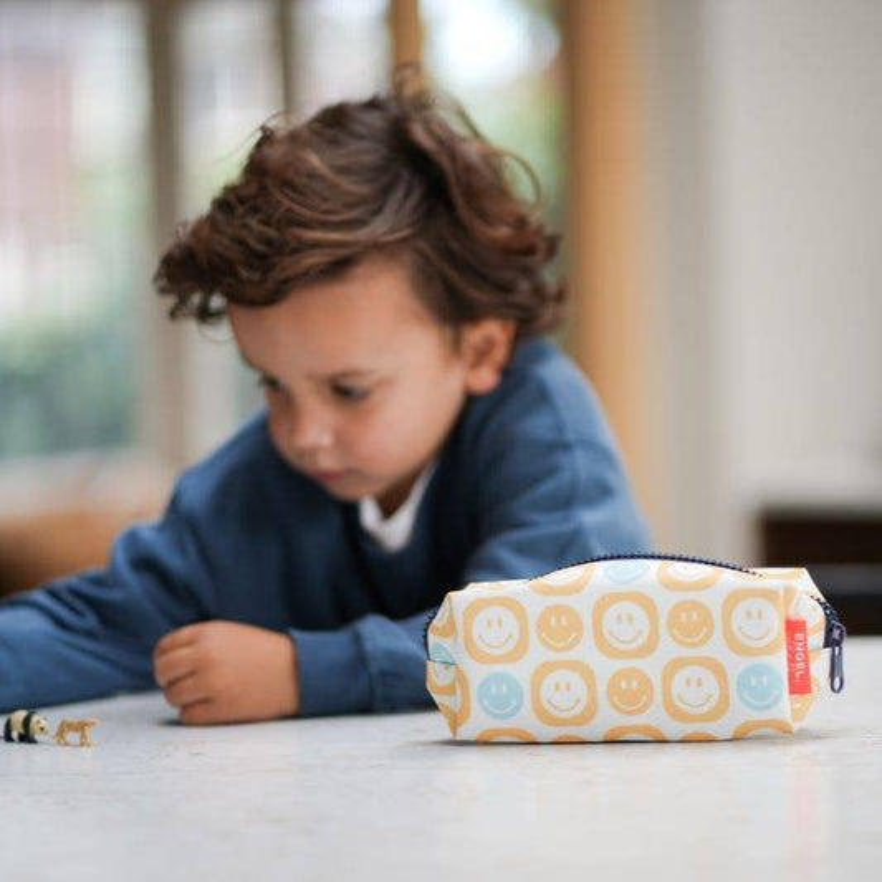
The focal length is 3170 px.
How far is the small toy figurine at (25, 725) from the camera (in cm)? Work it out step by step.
Opposite edges: (3, 727), (48, 727)
True size ≈ 2.3 cm
Size in the image = 48 - 3 = 45 px
Depth = focal length · true size / size in the image = 3170 · 2.3 / 45 = 162.0 cm
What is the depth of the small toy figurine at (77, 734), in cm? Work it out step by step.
Opposite edges: (54, 741), (96, 721)
True size ≈ 2.3 cm
Size in the image = √((96 - 54)² + (741 - 721)²) = 47 px
Depth = focal length · true size / size in the image = 3170 · 2.3 / 47 = 155.1 cm
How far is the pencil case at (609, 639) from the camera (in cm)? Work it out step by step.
Opposite edges: (424, 641), (845, 641)
True size ≈ 20.0 cm
Size in the image = 845 - 424 = 421 px
Depth = focal length · true size / size in the image = 3170 · 20.0 / 421 = 150.6 cm
